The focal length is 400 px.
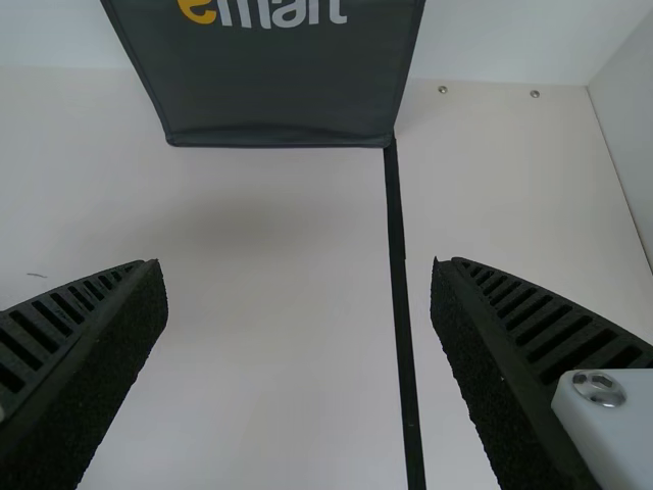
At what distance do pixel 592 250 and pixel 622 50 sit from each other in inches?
11.16

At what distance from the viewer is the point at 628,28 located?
520mm

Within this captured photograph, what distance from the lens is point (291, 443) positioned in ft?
1.259

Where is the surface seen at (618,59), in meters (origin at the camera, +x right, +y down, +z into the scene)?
(0.398, -0.252, 0.541)

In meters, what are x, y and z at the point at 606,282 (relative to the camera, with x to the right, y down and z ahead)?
(0.332, 0.045, 0.471)

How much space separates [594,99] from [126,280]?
697 millimetres

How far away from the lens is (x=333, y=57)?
40.2 cm

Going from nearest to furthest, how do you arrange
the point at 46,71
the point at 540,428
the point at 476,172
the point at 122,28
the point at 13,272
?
the point at 540,428 < the point at 122,28 < the point at 13,272 < the point at 476,172 < the point at 46,71

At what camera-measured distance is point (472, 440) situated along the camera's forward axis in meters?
0.392

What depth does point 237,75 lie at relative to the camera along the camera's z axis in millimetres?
417

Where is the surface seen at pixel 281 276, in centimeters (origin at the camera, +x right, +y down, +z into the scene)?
(-5.2, 3.6, 45.6)

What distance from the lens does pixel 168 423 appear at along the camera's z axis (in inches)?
15.22

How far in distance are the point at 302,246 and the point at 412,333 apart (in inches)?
6.23

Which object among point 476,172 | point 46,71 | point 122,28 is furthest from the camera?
point 46,71

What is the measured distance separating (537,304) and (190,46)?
0.403m

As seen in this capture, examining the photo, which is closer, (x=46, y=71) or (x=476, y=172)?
(x=476, y=172)

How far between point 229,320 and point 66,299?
35.4 centimetres

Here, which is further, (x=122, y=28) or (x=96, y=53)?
(x=96, y=53)

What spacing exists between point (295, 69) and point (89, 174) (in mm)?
298

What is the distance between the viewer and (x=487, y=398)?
0.260 ft

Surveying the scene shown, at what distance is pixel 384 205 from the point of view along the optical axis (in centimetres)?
50.1

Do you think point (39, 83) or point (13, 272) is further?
point (39, 83)

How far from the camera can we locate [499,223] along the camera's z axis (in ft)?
1.635
